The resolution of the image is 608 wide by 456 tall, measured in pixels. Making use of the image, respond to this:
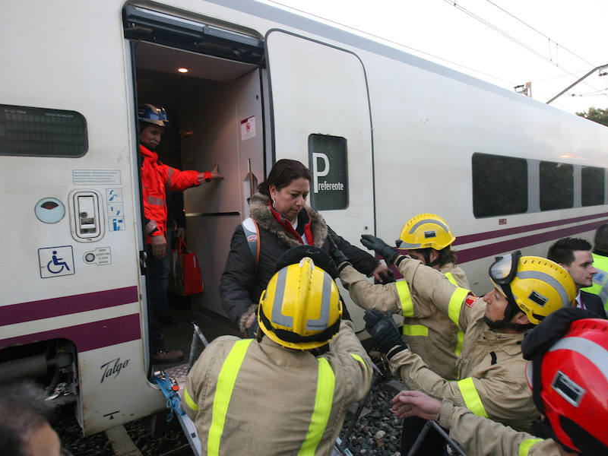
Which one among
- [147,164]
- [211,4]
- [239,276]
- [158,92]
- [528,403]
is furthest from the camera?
[158,92]

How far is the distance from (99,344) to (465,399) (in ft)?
6.35

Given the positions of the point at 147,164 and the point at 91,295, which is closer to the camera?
the point at 91,295

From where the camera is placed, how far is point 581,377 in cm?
93

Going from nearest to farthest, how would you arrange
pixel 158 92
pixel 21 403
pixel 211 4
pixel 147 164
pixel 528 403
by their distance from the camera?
pixel 21 403
pixel 528 403
pixel 211 4
pixel 147 164
pixel 158 92

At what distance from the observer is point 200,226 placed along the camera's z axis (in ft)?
13.2

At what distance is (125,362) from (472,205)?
12.8ft

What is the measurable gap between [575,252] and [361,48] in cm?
242

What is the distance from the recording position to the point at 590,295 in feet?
8.74

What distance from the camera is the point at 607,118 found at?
40080 millimetres

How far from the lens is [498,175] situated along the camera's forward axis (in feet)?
16.1

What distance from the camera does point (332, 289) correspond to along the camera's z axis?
4.51 ft

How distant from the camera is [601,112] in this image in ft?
133

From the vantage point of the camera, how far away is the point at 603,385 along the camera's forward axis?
0.88 metres

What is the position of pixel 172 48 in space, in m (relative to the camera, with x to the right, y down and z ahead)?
(-0.86, -1.17, 2.57)

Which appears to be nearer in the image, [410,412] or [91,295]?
[410,412]

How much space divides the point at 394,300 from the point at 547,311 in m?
0.94

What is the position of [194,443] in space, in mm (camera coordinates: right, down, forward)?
(-584, 1157, 2117)

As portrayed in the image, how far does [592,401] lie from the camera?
89cm

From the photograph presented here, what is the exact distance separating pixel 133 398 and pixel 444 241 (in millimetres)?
2150

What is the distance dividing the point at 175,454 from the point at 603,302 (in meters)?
3.21

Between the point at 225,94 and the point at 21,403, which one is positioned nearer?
the point at 21,403

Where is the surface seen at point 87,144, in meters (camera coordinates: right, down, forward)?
(-1.20, -0.46, 2.21)
